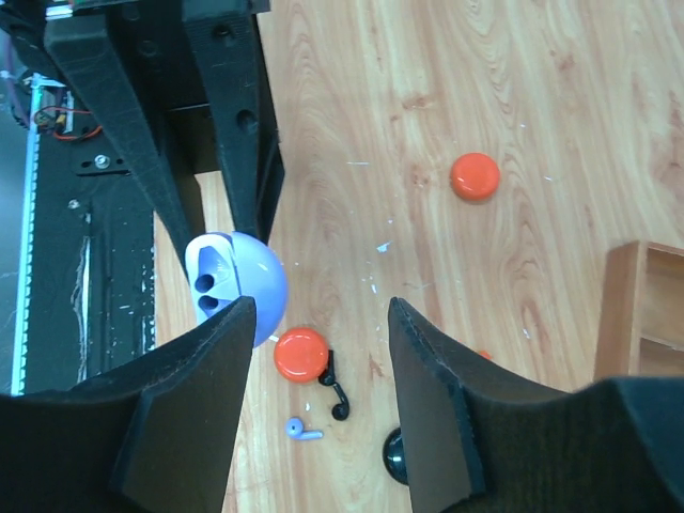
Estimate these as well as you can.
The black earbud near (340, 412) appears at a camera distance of 14.6 inches.
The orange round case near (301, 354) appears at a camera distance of 14.6 inches.
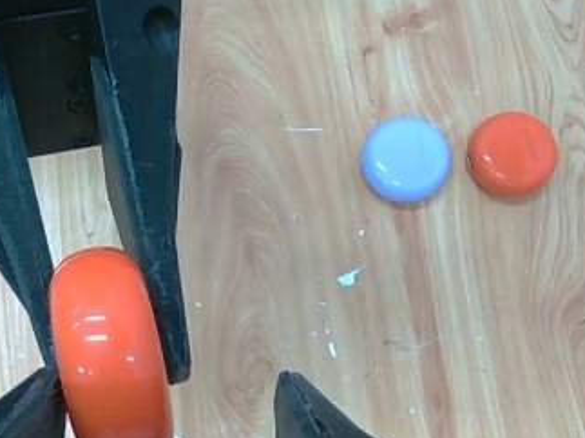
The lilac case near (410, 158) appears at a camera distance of 16.3 inches.
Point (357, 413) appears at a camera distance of 15.2 inches.
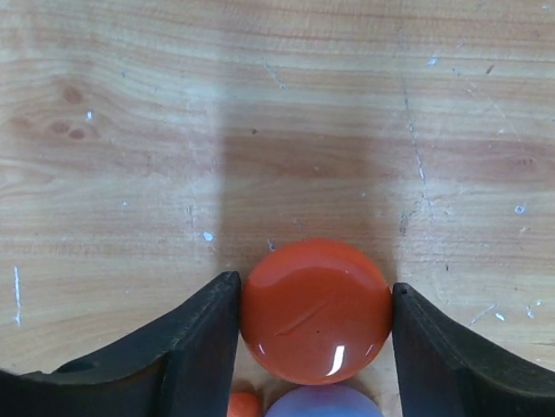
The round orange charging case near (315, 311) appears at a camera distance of 5.0 inches.
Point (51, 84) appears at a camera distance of 5.6 inches.
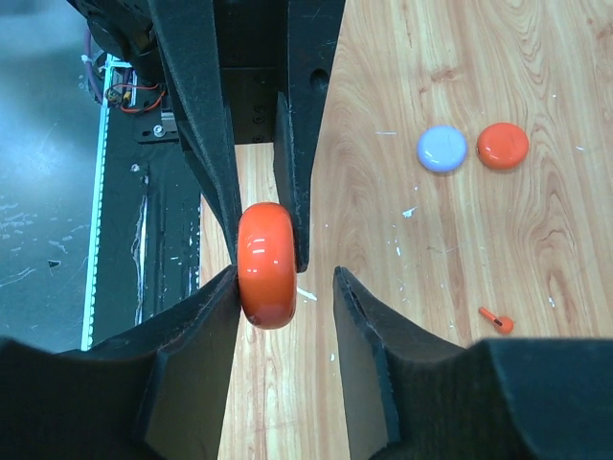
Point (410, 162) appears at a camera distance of 15.9 inches.
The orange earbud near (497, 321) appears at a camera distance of 13.6 inches.
